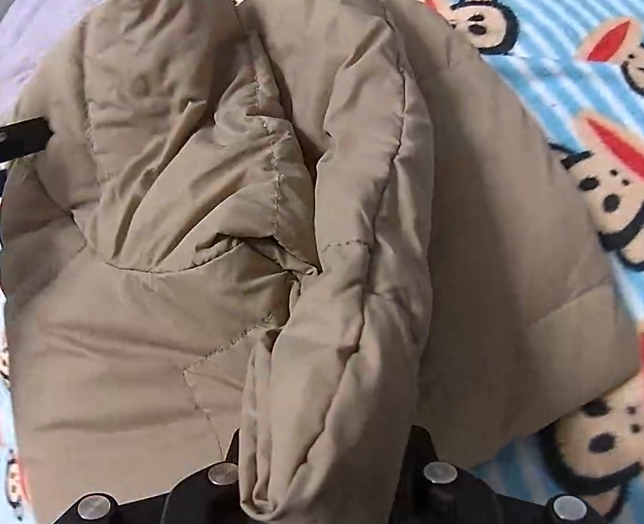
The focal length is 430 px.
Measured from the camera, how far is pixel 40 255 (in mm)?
219

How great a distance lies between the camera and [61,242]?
0.714 ft

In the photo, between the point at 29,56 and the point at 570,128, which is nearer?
the point at 570,128

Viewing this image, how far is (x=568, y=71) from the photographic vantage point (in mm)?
207

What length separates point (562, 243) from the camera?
15.5 centimetres

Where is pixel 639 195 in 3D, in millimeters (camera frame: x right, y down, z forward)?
(160, -36, 175)

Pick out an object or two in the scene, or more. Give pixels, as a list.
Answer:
- jacket [173, 240]

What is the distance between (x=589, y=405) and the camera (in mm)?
155

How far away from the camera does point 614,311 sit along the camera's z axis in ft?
0.490

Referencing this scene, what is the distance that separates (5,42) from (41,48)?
62.4 centimetres

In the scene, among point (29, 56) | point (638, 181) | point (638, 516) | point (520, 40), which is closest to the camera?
point (638, 516)

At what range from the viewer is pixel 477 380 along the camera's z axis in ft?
0.493

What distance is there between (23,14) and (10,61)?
0.373 metres

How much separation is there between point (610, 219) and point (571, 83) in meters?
0.085

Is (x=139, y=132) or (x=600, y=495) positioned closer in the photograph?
(x=600, y=495)

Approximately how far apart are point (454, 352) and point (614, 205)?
0.119 m

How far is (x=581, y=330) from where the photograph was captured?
0.149m

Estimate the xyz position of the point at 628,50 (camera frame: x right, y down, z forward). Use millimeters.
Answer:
(184, -132, 190)
